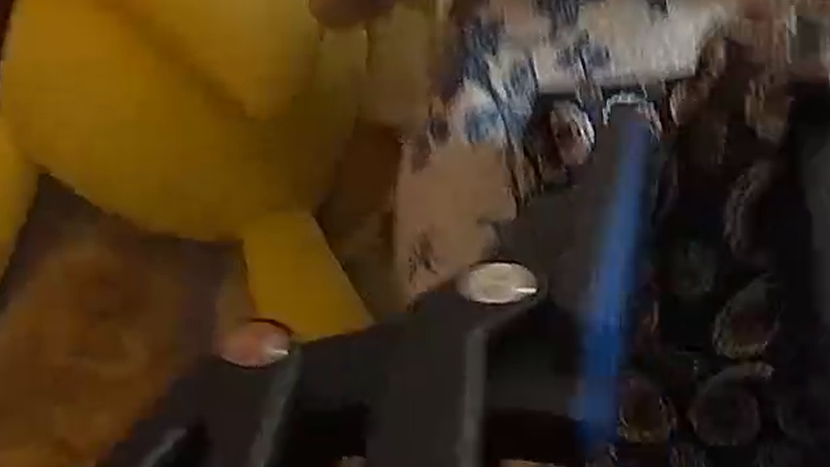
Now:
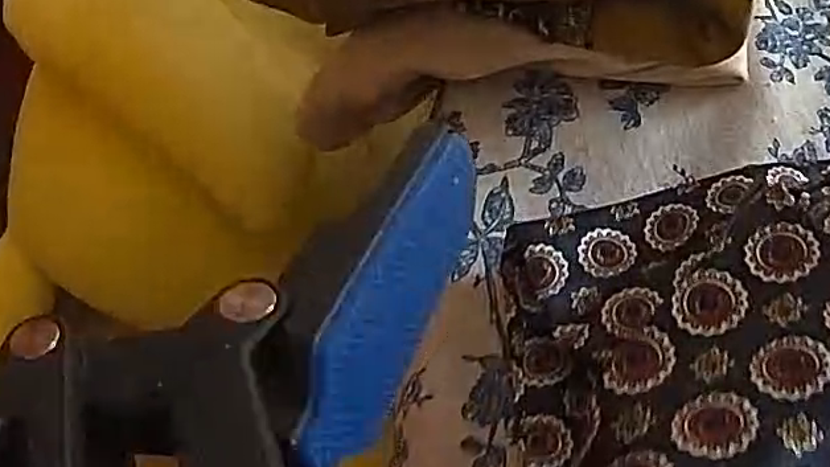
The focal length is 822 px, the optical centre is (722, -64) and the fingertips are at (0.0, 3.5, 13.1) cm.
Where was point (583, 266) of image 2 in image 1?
[608, 137]
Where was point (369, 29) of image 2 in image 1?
out of view
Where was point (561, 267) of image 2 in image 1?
[587, 135]
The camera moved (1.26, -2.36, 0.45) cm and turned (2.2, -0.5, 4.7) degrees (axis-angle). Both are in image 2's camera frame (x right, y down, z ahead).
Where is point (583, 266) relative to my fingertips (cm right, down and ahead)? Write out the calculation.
Match in image 1: (608, 137)
Lens distortion: too large to triangulate
Estimated depth ≈ 19.1 cm
Right of the camera ≈ -3.5 cm
Down from the camera ≈ 8.2 cm
From the fingertips = (right, down, depth) − fingertips = (-3.5, 8.2, 19.1) − (0.0, 3.5, 13.1) = (-3.5, 4.7, 6.0) cm
Between the fingers? no
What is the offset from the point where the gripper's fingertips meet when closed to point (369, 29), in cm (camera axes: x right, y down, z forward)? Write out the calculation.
Match in image 1: out of view, so can't triangulate
Estimated depth ≈ 24.8 cm
Right of the camera ≈ -11.5 cm
Down from the camera ≈ 3.0 cm
From the fingertips = (right, down, depth) − fingertips = (-11.5, 3.0, 24.8) − (0.0, 3.5, 13.1) = (-11.5, -0.5, 11.7) cm
Between the fingers? no
